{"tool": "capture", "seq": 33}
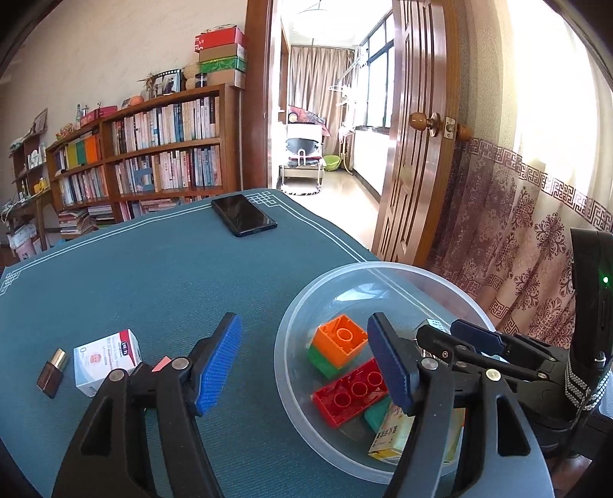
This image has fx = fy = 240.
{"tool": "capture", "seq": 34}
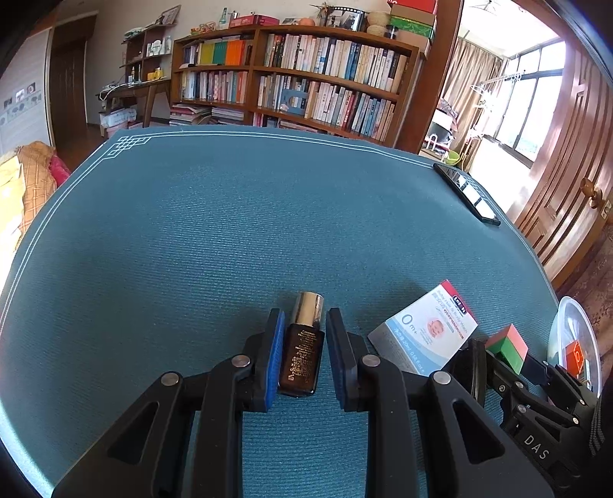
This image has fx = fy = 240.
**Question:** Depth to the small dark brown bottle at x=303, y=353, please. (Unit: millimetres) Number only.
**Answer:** 111

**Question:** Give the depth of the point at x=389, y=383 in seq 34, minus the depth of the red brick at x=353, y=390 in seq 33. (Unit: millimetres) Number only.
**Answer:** -87

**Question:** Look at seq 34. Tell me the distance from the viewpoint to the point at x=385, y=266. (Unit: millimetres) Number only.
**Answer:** 182

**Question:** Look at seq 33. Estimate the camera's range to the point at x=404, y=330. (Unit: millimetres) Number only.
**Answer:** 224

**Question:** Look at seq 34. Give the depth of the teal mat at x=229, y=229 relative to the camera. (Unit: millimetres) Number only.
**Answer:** 179

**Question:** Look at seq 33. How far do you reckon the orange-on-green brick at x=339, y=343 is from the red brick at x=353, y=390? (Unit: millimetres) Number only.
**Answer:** 39

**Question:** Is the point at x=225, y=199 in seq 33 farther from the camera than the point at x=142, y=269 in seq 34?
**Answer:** yes

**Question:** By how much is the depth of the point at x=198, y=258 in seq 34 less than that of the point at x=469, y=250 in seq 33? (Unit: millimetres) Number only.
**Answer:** 406

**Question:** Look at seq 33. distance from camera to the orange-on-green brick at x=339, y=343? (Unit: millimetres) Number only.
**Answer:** 166

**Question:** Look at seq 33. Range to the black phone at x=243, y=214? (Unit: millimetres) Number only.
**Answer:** 418

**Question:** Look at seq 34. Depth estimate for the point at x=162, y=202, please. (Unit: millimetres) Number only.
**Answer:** 186

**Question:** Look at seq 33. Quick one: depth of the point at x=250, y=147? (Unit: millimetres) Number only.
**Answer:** 1145

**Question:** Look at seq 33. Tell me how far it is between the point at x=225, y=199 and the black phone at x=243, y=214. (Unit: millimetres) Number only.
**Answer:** 88

